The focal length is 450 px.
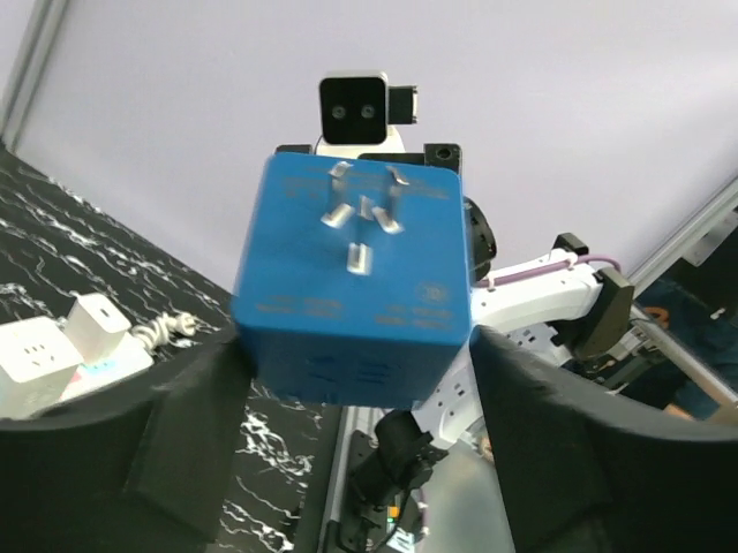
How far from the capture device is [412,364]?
12.2 centimetres

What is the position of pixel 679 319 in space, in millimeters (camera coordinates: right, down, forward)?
(637, 80, 916)

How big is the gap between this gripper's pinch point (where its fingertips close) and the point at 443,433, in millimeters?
433

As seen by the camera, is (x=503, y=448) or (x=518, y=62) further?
(x=518, y=62)

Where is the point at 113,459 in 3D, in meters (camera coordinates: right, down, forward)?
(-0.038, 0.027, 0.066)

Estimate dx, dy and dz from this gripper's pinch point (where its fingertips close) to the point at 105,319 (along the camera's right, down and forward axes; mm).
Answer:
(-274, 21, 315)

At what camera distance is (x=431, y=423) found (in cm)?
54.5

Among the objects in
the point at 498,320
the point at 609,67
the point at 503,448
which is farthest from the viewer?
the point at 609,67

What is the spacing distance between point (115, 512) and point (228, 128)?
0.760 meters

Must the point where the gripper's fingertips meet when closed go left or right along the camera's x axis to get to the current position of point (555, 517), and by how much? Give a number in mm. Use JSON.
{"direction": "right", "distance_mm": 37}

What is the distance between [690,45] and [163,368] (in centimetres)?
86.1

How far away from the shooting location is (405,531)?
614mm

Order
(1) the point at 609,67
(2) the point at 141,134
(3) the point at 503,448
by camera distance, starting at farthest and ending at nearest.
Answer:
(2) the point at 141,134 → (1) the point at 609,67 → (3) the point at 503,448

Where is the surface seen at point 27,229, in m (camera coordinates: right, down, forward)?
(-0.474, -0.070, 0.614)

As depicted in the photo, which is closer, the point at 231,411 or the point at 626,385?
the point at 231,411

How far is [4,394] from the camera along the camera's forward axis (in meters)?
0.365

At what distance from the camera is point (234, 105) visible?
0.729 meters

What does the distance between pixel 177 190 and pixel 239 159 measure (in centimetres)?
12.9

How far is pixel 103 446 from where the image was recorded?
6.4 cm

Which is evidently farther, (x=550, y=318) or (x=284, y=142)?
(x=284, y=142)

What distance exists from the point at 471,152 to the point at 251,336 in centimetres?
69.7

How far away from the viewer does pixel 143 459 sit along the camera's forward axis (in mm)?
75

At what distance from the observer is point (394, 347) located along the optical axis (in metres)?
0.114

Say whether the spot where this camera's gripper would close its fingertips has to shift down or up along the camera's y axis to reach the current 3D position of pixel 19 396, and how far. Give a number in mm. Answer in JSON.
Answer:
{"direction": "down", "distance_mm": 79}

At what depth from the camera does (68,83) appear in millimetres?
725

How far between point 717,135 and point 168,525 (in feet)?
3.003

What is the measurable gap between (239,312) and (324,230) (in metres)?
0.032
